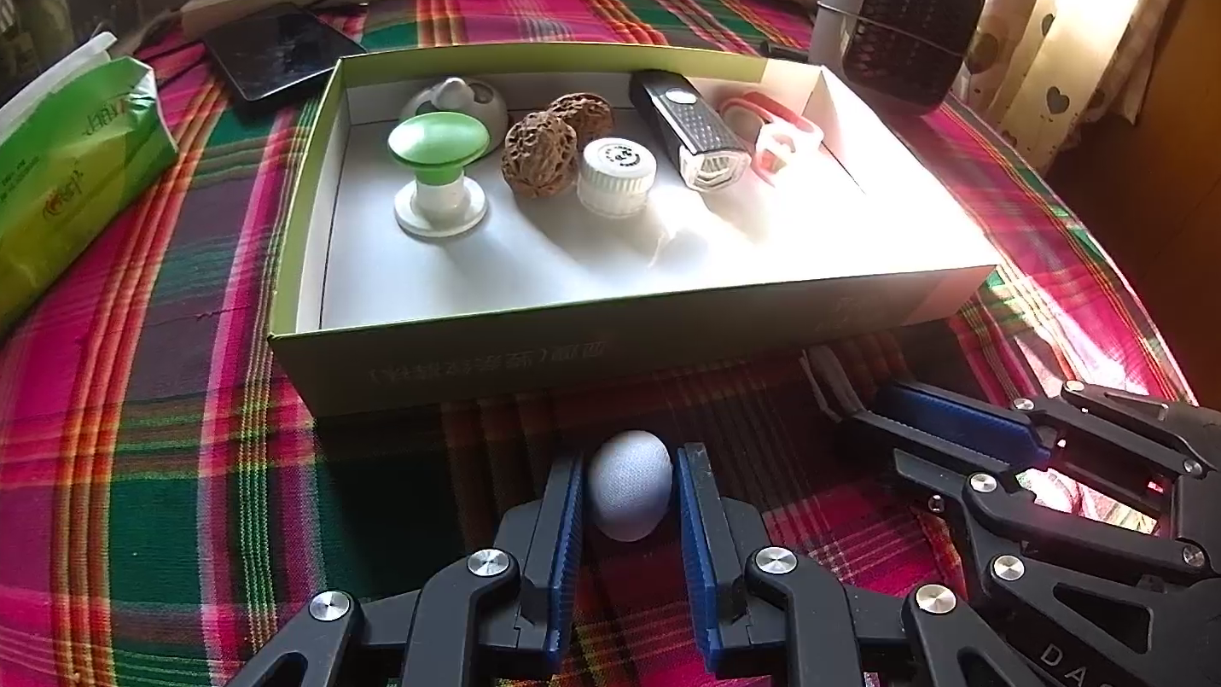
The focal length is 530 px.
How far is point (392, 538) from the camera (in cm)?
11.0
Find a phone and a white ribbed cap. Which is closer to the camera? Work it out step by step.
Phone: at (270, 56), depth: about 21.7 cm
White ribbed cap: at (617, 176), depth: about 17.4 cm
Compare the depths: 17.4 < 21.7
Closer: white ribbed cap
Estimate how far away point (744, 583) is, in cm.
7.5
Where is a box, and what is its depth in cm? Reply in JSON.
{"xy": [417, 345], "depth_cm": 10.9}
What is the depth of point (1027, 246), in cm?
25.9
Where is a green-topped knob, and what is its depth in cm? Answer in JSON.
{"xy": [437, 145], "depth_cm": 14.7}
